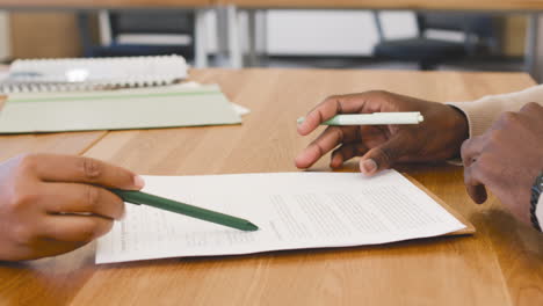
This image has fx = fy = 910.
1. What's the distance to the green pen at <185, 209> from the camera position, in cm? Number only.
67.1
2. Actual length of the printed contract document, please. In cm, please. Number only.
27.8
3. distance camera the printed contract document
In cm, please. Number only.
73.4
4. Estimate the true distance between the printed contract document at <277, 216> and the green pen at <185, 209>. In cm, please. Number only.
9.4
